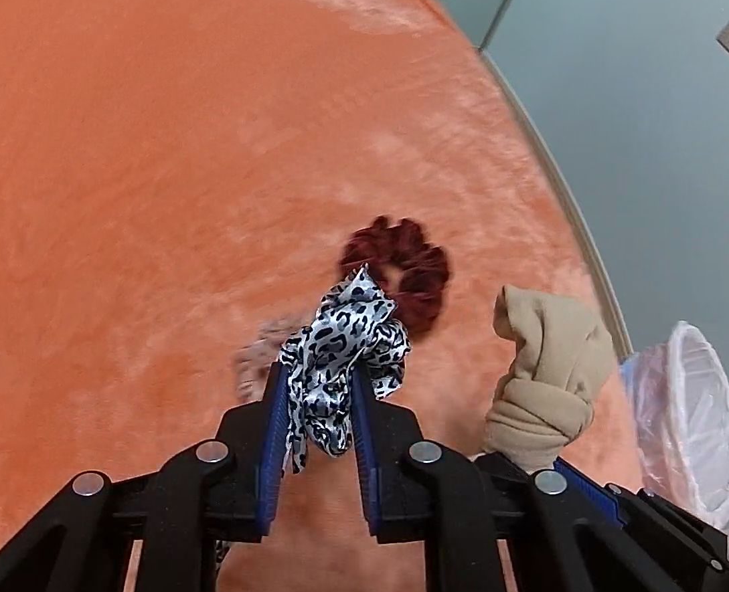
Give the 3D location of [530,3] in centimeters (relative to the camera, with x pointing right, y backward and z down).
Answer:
(80.3, -141.6, -129.3)

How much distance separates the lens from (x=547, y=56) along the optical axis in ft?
4.53

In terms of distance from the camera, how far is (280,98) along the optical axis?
33.3 cm

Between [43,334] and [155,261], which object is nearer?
[43,334]

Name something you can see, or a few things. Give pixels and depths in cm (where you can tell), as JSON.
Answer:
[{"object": "dark red scrunchie", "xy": [408, 267], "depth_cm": 27.2}, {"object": "black-and-white leopard-print scrunchie", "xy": [347, 350], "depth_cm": 11.8}, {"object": "orange bed", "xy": [49, 166], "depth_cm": 21.5}, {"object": "clear plastic bag", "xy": [692, 414]}]

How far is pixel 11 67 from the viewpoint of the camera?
0.767ft

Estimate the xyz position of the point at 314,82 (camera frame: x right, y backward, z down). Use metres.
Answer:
(-0.045, -0.364, -0.209)

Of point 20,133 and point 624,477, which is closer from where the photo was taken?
point 20,133

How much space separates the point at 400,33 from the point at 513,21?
153.3cm

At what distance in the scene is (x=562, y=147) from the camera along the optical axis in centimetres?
136.3

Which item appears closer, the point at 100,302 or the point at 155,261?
the point at 100,302

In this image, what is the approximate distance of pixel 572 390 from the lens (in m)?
0.13

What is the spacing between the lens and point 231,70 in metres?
0.33

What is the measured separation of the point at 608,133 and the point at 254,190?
1363 millimetres

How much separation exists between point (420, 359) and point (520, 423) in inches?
5.04

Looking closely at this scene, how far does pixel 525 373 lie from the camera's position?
14.3cm

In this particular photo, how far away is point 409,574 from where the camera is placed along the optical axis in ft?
0.63

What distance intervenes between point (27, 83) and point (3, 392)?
0.911 ft
